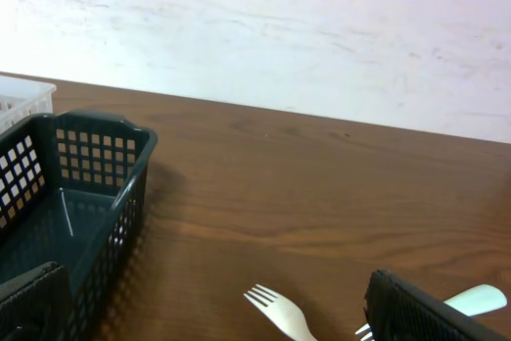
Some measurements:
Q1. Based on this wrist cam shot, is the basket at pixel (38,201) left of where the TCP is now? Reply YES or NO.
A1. YES

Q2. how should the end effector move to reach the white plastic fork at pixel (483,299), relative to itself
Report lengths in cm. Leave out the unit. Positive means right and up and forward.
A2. 23.8, -14.7, 14.0

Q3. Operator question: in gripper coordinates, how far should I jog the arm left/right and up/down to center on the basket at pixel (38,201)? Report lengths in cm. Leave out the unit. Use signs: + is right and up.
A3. -18.1, -8.6

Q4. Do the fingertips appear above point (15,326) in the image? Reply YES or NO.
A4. YES

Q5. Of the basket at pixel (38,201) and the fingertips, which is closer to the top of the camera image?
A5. the basket at pixel (38,201)

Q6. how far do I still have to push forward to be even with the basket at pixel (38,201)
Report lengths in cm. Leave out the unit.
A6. 20.8

